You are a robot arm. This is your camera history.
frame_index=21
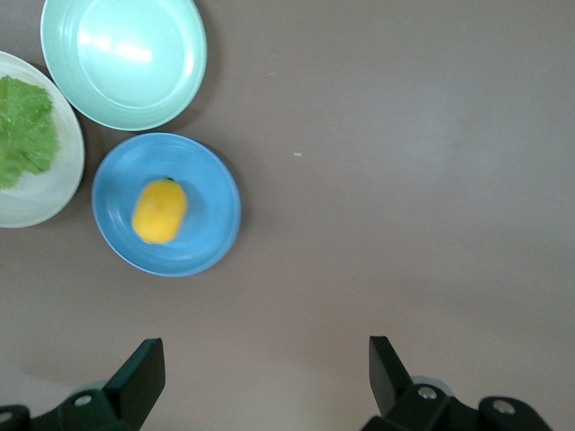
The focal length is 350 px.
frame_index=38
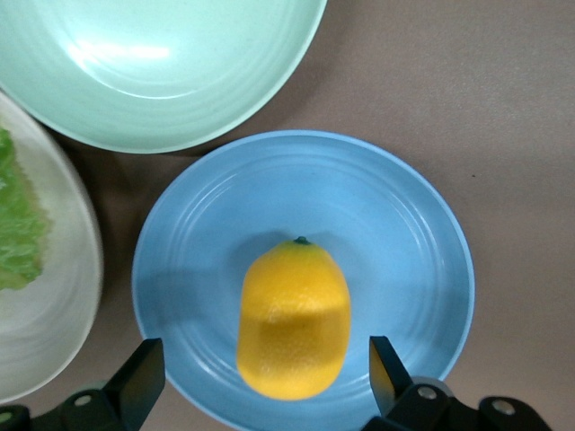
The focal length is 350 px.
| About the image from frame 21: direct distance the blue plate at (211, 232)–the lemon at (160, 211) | 8.5 centimetres. |
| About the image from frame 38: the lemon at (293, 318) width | 5.7 centimetres. |
